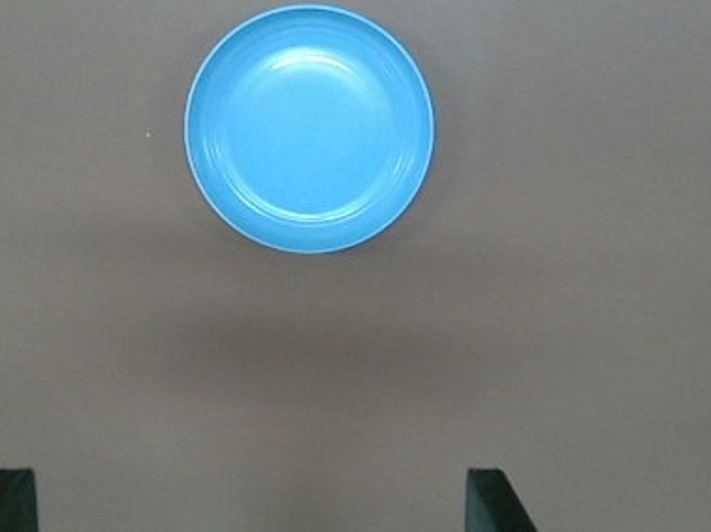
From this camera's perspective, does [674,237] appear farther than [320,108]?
Yes

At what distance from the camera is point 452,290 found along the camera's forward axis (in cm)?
63.6

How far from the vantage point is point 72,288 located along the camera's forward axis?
2.052ft

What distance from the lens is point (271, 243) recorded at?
596 mm

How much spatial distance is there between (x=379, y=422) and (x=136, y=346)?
8.91 inches

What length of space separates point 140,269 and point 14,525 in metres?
0.50

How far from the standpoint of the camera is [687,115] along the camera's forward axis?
1.974ft

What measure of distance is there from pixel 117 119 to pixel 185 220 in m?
0.10

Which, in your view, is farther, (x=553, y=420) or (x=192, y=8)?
(x=553, y=420)

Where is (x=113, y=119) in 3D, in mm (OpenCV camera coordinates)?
(-201, -122, 586)

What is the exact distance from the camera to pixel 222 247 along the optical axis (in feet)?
2.03

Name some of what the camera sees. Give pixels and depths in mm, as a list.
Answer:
- blue plate [309,128]: 586 mm

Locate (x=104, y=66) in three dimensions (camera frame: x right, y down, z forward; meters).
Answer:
(-0.206, -0.164, 0.574)

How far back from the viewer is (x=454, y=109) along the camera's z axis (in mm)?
594

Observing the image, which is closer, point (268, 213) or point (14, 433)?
point (268, 213)

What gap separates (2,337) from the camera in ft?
2.09

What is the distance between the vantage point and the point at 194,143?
22.52 inches

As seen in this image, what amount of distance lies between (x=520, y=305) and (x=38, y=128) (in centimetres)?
43.6
